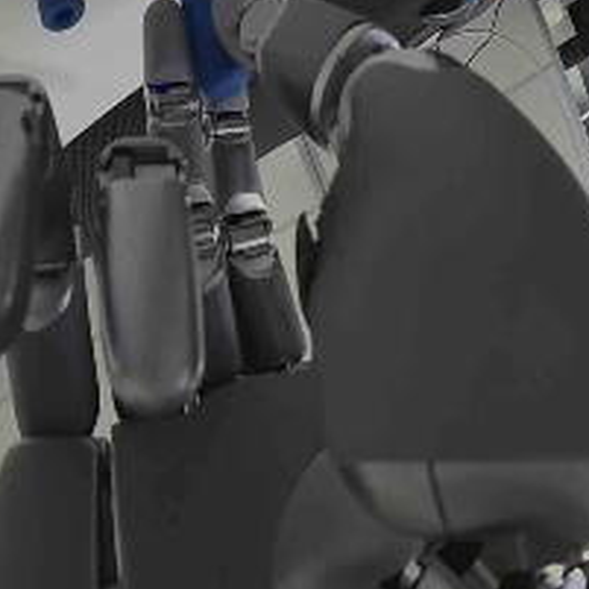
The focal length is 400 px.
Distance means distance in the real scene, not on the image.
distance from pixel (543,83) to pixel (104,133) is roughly 132cm
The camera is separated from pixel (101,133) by 26cm.
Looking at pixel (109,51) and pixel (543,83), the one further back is pixel (543,83).
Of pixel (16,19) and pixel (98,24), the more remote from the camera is pixel (98,24).
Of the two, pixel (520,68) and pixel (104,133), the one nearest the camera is pixel (104,133).
